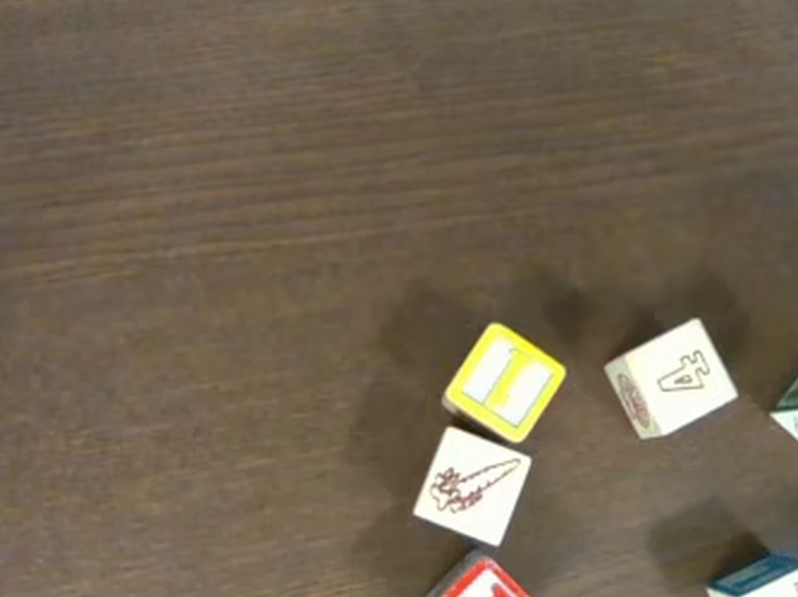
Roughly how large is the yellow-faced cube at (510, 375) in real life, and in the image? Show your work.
Actual size ≈ 3.0 cm
Edges: (479, 423), (530, 345)
Apparent size = √((530 - 479)² + (423 - 345)²) = 93 px
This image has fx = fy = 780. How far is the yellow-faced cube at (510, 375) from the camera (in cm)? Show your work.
Depth = focal length × actual size / apparent size = 780 × 3.0 / 93 = 25.2 cm
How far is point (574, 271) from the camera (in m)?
0.29
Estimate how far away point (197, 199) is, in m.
0.28
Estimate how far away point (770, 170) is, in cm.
30.4
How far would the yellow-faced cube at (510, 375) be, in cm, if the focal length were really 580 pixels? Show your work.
Depth = focal length × actual size / apparent size = 580 × 3.0 / 93 = 18.7 cm
